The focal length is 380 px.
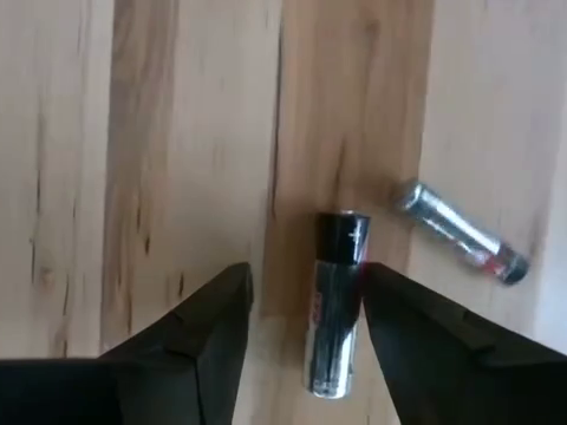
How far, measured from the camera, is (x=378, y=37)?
0.334 feet

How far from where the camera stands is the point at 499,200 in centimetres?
11.1

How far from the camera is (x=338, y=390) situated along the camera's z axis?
0.329 ft

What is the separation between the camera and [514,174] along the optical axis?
11.1 cm

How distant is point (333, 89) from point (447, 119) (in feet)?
0.11

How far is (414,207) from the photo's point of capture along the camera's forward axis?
0.11 metres

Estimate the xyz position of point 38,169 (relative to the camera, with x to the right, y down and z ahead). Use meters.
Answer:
(-0.061, -0.011, 0.093)

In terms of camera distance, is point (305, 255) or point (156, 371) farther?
point (305, 255)

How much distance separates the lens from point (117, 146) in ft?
0.31

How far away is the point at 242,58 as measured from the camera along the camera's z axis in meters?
0.10

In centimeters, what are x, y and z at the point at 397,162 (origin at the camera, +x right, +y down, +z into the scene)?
(3.1, -1.4, 10.6)

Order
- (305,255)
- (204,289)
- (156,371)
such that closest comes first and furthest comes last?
(156,371)
(204,289)
(305,255)

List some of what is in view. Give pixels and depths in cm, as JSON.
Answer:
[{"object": "dark battery", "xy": [336, 300], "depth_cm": 9.8}, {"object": "silvery battery", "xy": [461, 247], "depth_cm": 11.0}]

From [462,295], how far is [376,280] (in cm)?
3.4

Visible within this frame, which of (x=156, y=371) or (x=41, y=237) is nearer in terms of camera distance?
(x=156, y=371)

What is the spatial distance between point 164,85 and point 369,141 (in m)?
0.06

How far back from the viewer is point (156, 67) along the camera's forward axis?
0.10 metres

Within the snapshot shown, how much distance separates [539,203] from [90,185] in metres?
0.12
